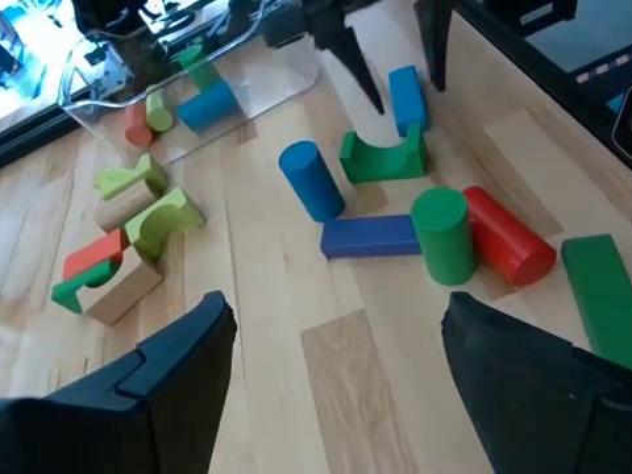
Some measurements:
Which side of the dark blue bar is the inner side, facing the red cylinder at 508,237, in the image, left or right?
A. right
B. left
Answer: A
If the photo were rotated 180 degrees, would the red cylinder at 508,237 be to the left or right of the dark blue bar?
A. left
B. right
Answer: A
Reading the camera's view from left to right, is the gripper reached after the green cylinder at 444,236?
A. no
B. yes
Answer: A
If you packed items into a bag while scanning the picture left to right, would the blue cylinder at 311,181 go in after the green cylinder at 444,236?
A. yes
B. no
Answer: B
